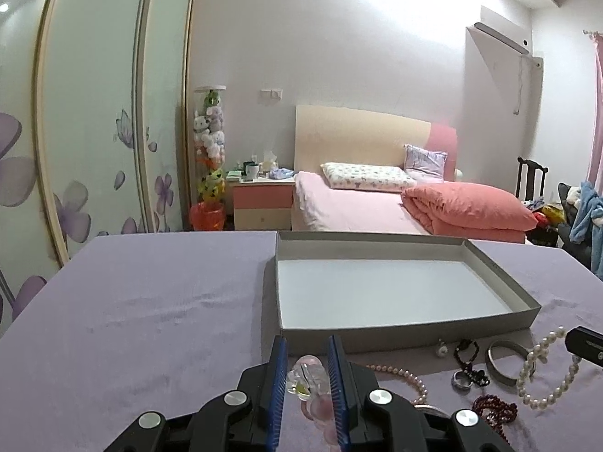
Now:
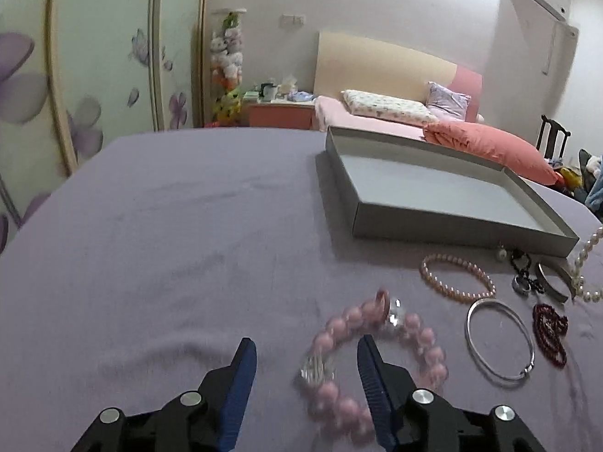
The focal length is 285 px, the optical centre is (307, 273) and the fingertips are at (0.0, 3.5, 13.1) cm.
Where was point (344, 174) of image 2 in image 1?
[278, 296]
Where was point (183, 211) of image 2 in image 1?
[141, 332]
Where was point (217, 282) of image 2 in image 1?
[163, 400]
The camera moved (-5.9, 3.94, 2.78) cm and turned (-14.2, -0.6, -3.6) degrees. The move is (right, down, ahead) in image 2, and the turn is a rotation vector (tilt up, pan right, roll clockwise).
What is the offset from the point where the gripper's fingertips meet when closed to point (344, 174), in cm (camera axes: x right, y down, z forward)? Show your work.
Match in image 1: (278, 296)
Lens distortion: small
With the camera's turn undone = (278, 296) rotated by (14.2, 0.6, 3.6) degrees = (282, 223)
Parallax in x = 282 - 344 = -62 px
Pixels from centre = 282 - 307 = -25 px
Depth = (focal length × move right - pixels from centre × move ahead) / parallax = (285 × (-5.9) - (-25) × 2.78) / (-62) = (-1681.5 - (-69.5)) / (-62) = -1612 / (-62) = 26.0 cm
Right of the camera ≈ 3.6 cm
Down from the camera ≈ -9.5 cm
From the fingertips = (right, down, depth) - fingertips = (3.6, -9.5, 26.0) - (0.0, 3.5, 13.1) = (3.6, -13.0, 12.9) cm
Between the fingers? no
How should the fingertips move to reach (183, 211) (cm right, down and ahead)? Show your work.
Match in image 1: (141, 332)
Lens distortion: too large to triangulate
Estimated depth ≈ 23.4 cm
Right of the camera ≈ -11.1 cm
Down from the camera ≈ -5.5 cm
From the fingertips = (right, down, depth) - fingertips = (-11.1, -5.5, 23.4) - (0.0, 3.5, 13.1) = (-11.1, -9.0, 10.3) cm
Between the fingers? no
